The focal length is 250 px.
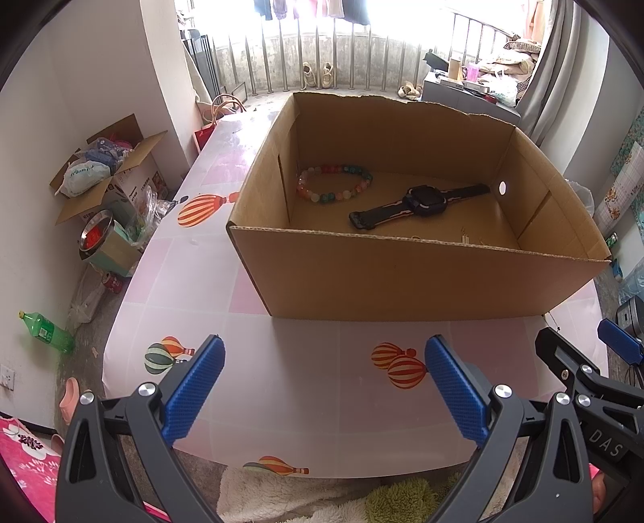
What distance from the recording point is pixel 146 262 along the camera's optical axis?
0.262m

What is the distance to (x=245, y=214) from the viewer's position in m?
0.149

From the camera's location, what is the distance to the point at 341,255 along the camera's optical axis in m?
0.133

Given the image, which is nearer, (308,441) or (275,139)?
(308,441)

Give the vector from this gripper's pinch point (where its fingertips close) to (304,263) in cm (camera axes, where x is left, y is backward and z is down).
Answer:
(1.0, -1.2, -3.8)

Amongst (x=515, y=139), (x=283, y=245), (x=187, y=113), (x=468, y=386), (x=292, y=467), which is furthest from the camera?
(x=187, y=113)

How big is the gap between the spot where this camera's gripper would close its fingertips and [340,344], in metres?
0.084

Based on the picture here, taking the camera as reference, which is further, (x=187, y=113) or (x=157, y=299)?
(x=187, y=113)

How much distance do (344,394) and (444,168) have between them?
320mm

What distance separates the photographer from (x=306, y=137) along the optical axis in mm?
287

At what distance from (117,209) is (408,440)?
3.891 ft

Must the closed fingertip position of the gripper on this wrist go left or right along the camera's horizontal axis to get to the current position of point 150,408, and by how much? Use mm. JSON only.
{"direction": "left", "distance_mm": 53}

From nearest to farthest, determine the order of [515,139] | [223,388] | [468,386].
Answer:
[468,386], [223,388], [515,139]

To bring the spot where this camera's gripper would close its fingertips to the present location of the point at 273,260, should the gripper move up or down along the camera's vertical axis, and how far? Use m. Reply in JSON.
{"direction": "up", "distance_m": 0.040}

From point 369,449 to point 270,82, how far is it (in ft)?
8.319

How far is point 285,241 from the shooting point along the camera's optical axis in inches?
4.98

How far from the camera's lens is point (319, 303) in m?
0.187

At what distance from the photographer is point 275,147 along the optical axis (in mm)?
203

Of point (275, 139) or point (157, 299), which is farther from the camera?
point (157, 299)

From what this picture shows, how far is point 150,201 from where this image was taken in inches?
31.75

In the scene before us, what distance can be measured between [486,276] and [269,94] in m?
2.395

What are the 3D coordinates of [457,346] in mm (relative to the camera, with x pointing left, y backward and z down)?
(-126, -198, 71)

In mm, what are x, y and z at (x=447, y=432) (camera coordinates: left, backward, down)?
(-106, -158, 138)

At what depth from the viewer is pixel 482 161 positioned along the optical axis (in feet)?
0.928

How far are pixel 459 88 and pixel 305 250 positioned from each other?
143.8 centimetres

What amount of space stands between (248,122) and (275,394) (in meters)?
0.507

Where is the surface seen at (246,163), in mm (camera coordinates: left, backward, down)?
(121, -359, -170)
